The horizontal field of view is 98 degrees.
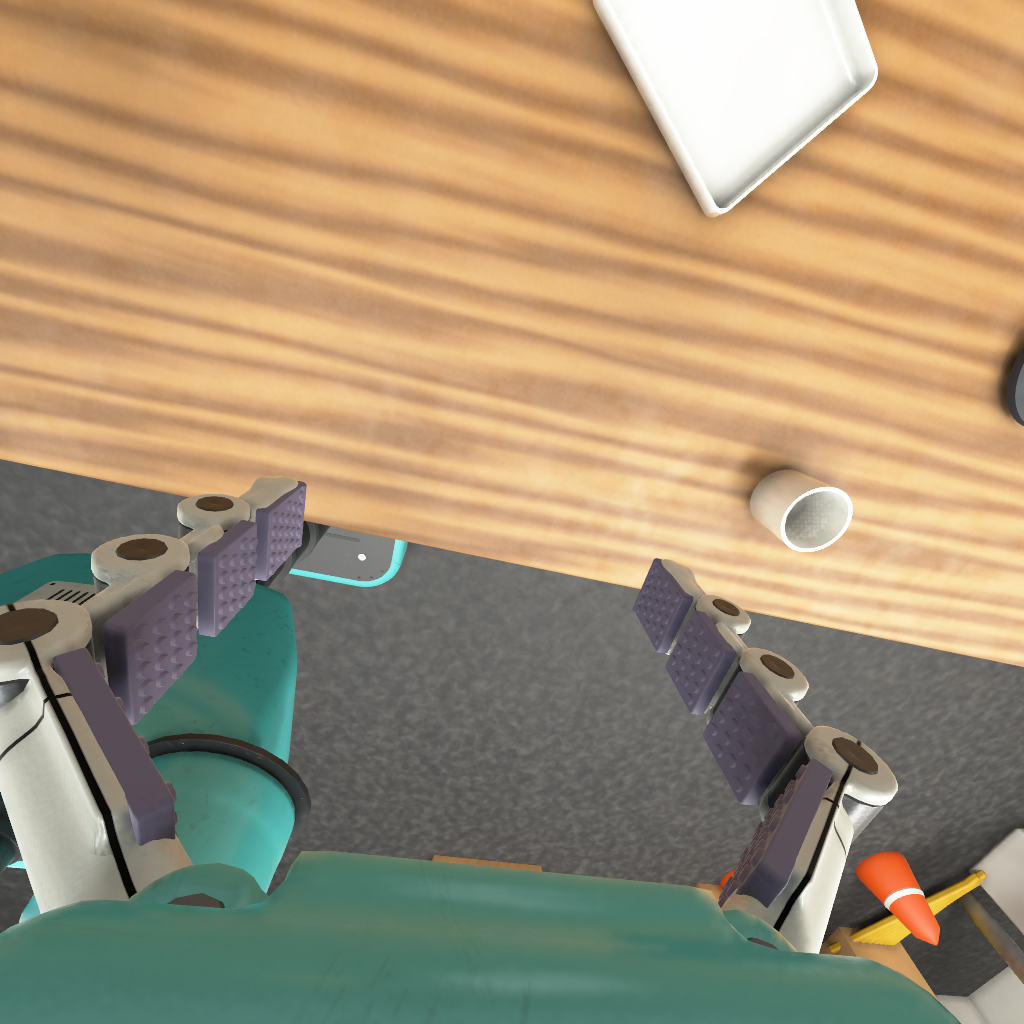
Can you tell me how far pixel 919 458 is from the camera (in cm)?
47.6

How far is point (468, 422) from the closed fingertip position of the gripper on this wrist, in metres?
0.308

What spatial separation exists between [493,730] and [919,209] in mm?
1908

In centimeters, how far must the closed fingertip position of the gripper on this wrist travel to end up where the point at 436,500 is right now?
32.8

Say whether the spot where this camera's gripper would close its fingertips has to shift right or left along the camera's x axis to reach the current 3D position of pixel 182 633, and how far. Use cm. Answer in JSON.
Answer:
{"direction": "left", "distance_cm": 5.4}

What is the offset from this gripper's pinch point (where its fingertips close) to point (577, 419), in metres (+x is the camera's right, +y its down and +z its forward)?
(0.075, -0.106, 0.292)

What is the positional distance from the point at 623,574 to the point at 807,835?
45.8cm

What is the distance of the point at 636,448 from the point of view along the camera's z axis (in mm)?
456

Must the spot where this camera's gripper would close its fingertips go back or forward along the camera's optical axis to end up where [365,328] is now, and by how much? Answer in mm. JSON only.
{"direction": "forward", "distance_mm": 250}

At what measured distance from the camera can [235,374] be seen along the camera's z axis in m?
0.409

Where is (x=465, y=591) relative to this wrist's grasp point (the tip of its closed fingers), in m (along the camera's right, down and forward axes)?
(-0.154, 0.267, 1.398)

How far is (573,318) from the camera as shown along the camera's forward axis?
40.4 cm

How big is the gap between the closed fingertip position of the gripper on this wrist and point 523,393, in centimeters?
30.8

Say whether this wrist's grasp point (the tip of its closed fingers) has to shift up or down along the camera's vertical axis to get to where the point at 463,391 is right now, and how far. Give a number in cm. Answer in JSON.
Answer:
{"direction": "up", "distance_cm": 12.9}

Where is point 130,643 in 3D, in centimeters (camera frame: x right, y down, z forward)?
(-6.2, 2.2, 7.2)

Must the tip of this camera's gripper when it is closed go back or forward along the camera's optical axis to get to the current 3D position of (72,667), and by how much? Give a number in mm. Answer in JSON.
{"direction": "back", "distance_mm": 87}

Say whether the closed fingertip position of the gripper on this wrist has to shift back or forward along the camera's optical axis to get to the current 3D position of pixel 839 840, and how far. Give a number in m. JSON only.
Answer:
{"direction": "back", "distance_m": 0.074}

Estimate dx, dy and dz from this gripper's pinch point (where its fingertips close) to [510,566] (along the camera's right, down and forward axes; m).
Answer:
(0.005, 0.175, 1.367)

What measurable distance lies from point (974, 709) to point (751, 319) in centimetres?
256.3

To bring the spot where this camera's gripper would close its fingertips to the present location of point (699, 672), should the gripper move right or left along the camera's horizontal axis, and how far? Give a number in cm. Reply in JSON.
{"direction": "right", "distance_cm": 5.9}
